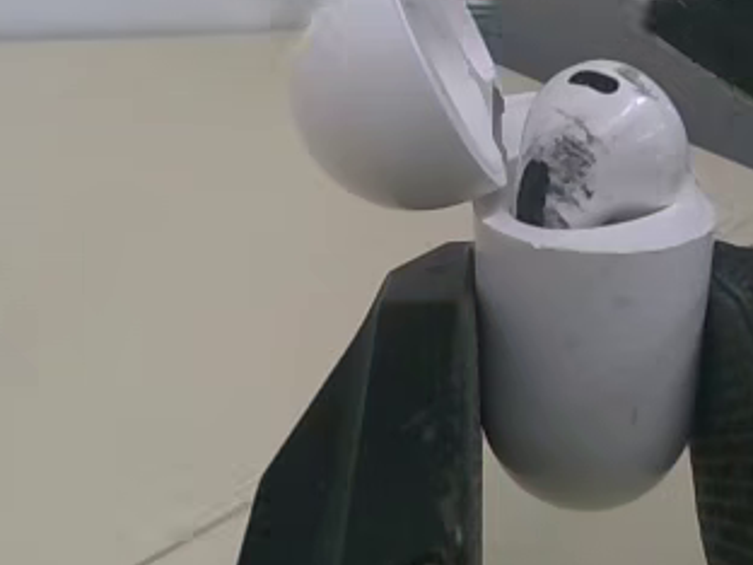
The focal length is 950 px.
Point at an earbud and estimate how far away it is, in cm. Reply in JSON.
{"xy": [606, 146], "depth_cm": 7.5}
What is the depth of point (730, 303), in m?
0.08
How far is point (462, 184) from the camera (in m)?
0.08
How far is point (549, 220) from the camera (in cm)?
7.6
